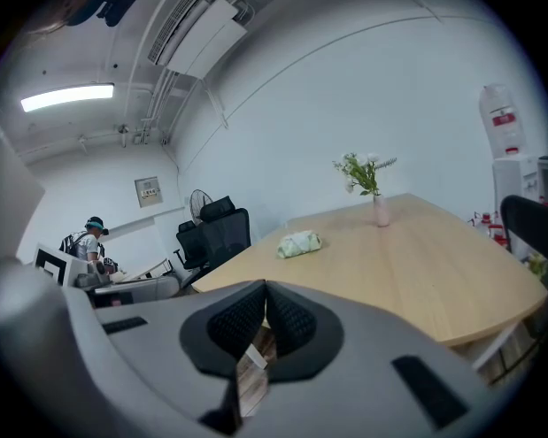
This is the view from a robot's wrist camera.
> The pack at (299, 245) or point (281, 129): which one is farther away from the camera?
point (281, 129)
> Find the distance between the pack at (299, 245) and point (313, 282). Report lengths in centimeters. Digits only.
16.9
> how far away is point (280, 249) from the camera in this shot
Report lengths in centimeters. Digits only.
50.5
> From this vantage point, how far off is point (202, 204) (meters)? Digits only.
1.478
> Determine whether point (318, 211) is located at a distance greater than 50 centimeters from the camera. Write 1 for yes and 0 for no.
1
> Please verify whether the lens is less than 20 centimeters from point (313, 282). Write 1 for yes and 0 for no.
0
